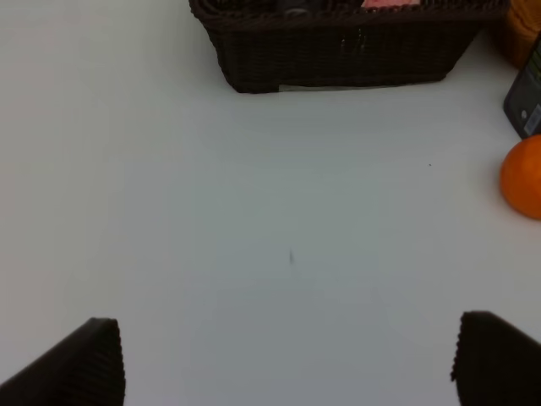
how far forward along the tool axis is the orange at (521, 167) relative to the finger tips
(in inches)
Around 12.6 inches.
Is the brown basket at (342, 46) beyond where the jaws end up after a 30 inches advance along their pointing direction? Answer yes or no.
No.
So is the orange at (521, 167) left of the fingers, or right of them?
Right.
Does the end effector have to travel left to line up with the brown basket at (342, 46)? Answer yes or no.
No.
